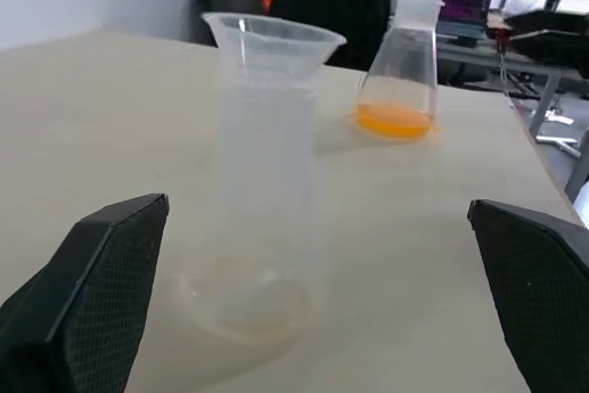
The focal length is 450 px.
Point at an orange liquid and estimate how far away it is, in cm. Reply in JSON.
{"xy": [395, 122], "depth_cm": 48.4}
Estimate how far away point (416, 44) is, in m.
0.449
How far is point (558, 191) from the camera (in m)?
0.428
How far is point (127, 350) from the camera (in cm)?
7.6
